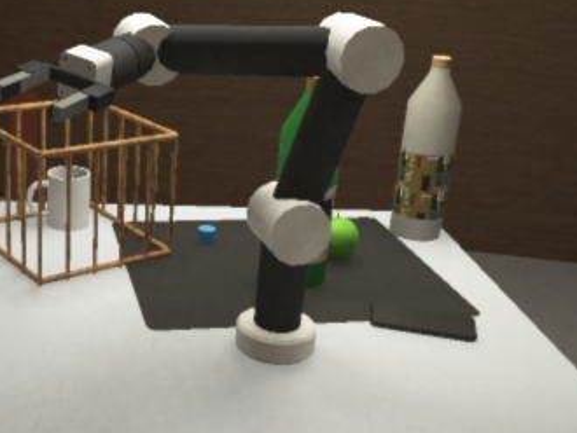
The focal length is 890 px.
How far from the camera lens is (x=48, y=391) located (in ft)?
3.266

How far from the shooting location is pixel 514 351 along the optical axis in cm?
122.1

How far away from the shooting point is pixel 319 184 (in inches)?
41.85

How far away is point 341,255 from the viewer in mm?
1434

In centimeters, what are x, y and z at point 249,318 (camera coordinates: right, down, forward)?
(-5.1, 13.2, 115.0)

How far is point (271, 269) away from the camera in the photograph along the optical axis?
3.590 ft

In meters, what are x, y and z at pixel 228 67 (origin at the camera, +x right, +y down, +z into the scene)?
(-0.074, -0.183, 1.087)

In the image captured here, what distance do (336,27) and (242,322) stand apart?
1.265 feet

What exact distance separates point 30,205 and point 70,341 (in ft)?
1.317

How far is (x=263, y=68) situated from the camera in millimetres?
1073

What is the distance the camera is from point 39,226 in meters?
1.215

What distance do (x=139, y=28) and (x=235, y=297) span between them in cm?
41.5

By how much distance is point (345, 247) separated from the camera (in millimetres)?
1425

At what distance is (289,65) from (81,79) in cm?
24.5
